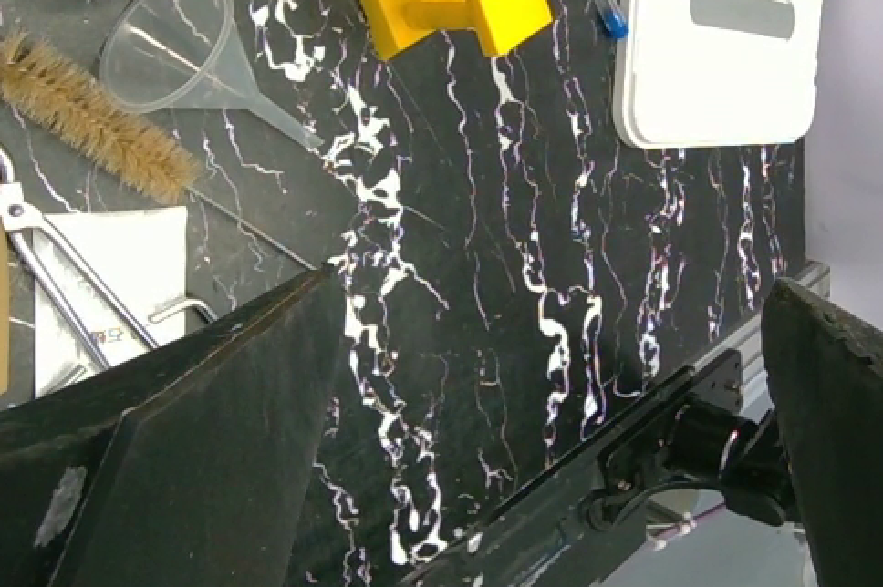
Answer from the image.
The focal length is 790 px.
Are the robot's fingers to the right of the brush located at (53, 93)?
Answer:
yes
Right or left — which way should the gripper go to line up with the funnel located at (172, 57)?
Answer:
left
